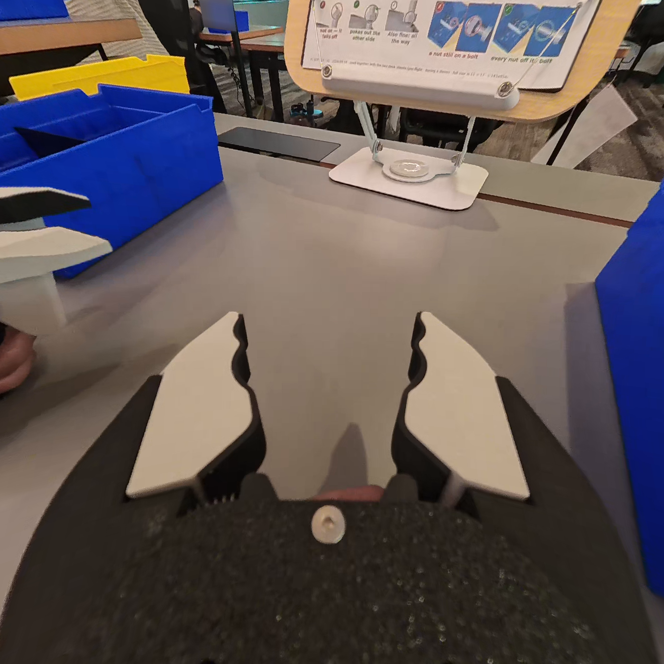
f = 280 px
<question>What is the depth value of the spot at pixel (129, 152)?</question>
<answer>29.6 centimeters</answer>
<question>distance from camera to the spot at pixel (304, 49)?</question>
<answer>33.5 centimeters</answer>
<question>What is the depth value of the spot at pixel (120, 519)?</question>
<answer>5.3 centimeters</answer>
<question>Is the spot at pixel (310, 421) nearer to the point the photo was taken from than the spot at pixel (504, 357)?</question>
<answer>yep</answer>
<question>Work out how far the spot at pixel (482, 136) is from the camera's viewpoint.</question>
<answer>140.2 centimeters</answer>
<question>Give me the depth of the spot at pixel (498, 327).</question>
<answer>25.0 centimeters</answer>
